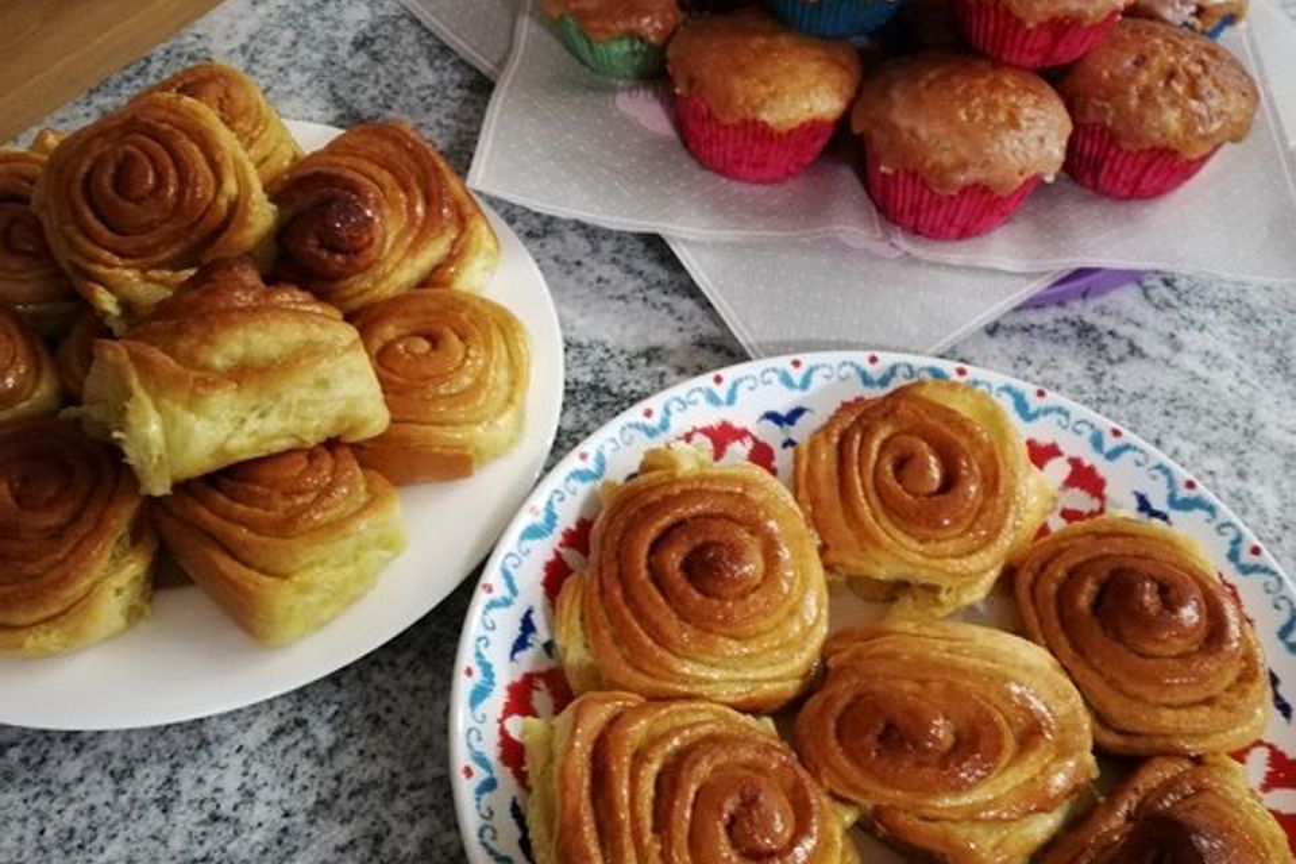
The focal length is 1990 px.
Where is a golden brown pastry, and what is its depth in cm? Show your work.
Position in the image: (228, 378)
Edge pixels: (72, 411), (366, 357)
Size in pixels = √((366 - 72)² + (411 - 357)²) = 299 px
Actual size ≈ 8.4 cm
Depth = focal length · actual size / size in pixels = 1990 · 8.4 / 299 = 55.9 cm
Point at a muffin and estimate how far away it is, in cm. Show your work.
Position in the image: (956, 141)
Edge pixels: (864, 149), (1069, 132)
Size in pixels = √((1069 - 864)² + (149 - 132)²) = 206 px
Actual size ≈ 7.0 cm
Depth = focal length · actual size / size in pixels = 1990 · 7.0 / 206 = 67.6 cm
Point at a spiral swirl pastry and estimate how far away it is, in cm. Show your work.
Position in the image: (695, 589)
Edge pixels: (555, 610), (822, 570)
Size in pixels = √((822 - 555)² + (610 - 570)²) = 270 px
Actual size ≈ 7.6 cm
Depth = focal length · actual size / size in pixels = 1990 · 7.6 / 270 = 56.0 cm
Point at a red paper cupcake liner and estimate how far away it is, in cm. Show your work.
Position in the image: (940, 205)
Edge pixels: (868, 193), (1015, 211)
Size in pixels = √((1015 - 868)² + (211 - 193)²) = 148 px
Actual size ≈ 5.2 cm
Depth = focal length · actual size / size in pixels = 1990 · 5.2 / 148 = 69.9 cm
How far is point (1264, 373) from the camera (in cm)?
69.3
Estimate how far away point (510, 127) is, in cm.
72.3
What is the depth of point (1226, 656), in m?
0.560
